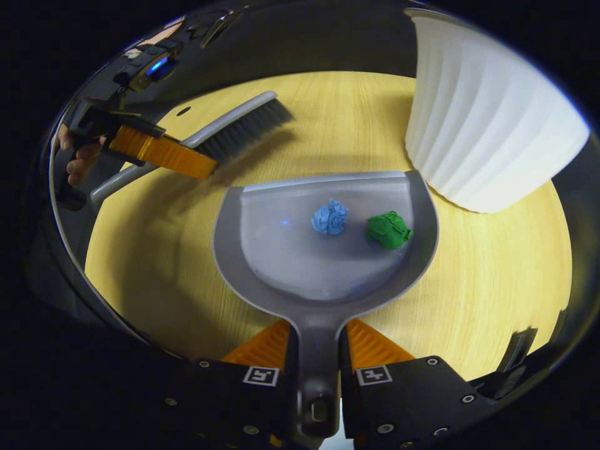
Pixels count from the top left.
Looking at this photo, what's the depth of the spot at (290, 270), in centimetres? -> 17.0 cm
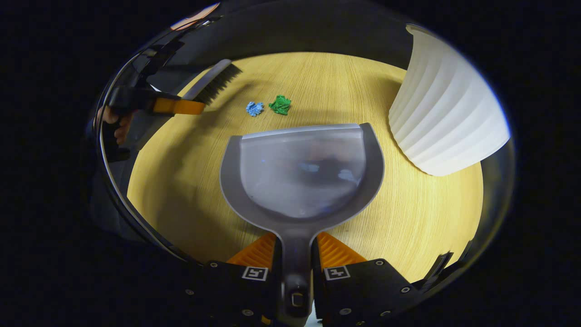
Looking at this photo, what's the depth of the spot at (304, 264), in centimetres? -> 9.4 cm
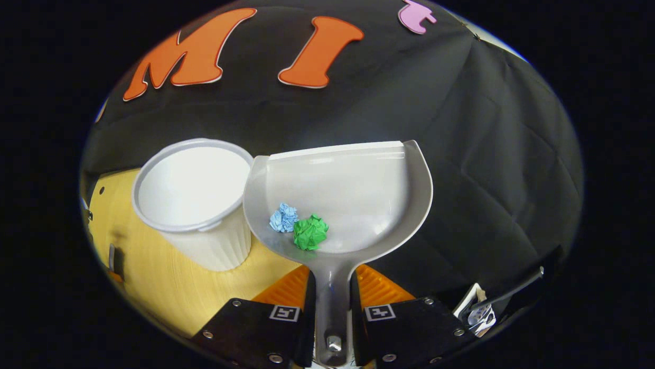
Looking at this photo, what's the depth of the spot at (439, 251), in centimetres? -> 49.4 cm
